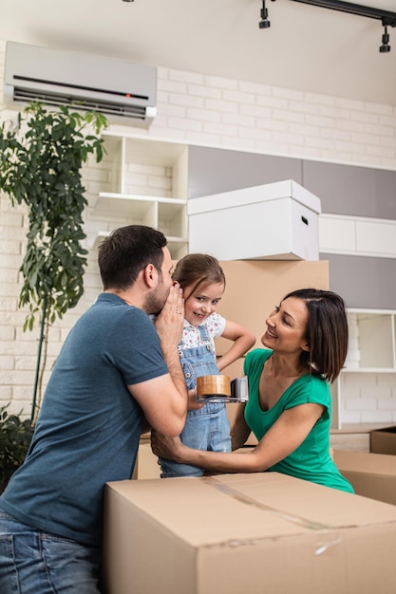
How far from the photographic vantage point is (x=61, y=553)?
3.59 ft

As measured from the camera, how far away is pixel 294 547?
75 centimetres

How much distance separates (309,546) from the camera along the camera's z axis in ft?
2.48

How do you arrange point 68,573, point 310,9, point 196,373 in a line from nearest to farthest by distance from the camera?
point 68,573 < point 196,373 < point 310,9

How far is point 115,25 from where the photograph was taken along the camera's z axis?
3.24 meters

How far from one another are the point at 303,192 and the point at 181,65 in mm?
1583

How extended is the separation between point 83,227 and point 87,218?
7 centimetres

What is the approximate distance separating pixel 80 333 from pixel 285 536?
64 centimetres

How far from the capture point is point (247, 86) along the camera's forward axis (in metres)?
3.91

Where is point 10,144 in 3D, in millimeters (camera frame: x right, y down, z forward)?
(-915, -745, 2885)

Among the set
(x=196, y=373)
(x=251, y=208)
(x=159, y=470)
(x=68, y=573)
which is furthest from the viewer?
(x=251, y=208)

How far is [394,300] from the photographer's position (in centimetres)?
363

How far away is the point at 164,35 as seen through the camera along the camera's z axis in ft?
11.0

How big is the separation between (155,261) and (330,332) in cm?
54

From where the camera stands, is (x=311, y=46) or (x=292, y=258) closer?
(x=292, y=258)

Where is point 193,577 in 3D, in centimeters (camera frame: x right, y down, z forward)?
(-1, 34, 71)

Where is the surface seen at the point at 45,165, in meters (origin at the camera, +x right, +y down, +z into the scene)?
(-0.76, -0.65, 2.92)

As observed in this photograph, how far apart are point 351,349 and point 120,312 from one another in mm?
2951

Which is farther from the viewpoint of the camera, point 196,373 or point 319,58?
point 319,58

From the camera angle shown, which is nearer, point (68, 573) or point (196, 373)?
point (68, 573)

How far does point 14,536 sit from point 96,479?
7.2 inches

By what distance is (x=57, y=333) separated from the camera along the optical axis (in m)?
3.34

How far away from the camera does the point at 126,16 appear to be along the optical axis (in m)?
3.15
